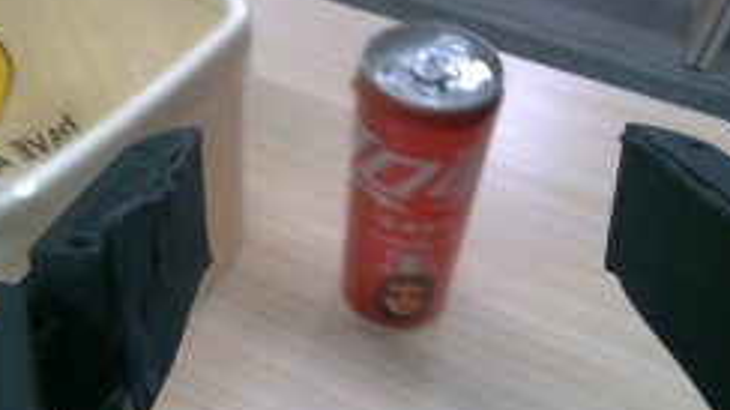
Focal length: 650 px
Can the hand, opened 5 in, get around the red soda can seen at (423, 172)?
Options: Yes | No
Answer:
Yes
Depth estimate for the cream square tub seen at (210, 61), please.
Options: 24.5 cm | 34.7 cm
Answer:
24.5 cm
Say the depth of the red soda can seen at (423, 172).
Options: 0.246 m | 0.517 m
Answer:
0.246 m
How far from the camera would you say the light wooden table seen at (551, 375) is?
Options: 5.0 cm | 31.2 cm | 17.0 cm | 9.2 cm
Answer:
31.2 cm
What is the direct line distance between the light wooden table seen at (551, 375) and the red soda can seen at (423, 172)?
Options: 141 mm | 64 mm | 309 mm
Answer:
141 mm
